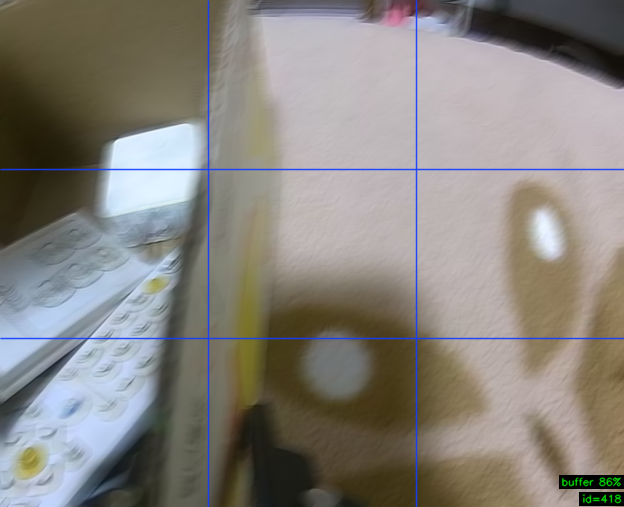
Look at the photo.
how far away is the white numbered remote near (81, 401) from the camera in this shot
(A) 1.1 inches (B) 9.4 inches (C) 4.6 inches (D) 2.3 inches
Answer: (C)
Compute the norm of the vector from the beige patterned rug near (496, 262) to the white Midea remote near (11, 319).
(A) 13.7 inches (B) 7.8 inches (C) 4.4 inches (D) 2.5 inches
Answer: (B)
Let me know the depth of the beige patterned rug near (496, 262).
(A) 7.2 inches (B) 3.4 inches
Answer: (A)
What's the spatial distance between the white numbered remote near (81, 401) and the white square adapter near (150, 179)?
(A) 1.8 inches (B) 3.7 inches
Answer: (B)
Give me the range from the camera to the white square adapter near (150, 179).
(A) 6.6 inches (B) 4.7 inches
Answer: (A)
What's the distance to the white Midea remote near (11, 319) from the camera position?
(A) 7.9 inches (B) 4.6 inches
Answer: (B)
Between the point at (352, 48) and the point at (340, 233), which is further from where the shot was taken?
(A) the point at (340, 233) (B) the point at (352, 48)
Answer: (B)
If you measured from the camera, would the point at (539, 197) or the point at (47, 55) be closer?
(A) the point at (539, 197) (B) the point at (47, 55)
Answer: (B)
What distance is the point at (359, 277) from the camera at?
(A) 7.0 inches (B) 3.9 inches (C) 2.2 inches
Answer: (A)
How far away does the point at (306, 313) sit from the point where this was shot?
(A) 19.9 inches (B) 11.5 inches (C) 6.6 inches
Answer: (C)
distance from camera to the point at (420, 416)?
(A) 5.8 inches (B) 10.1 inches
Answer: (A)
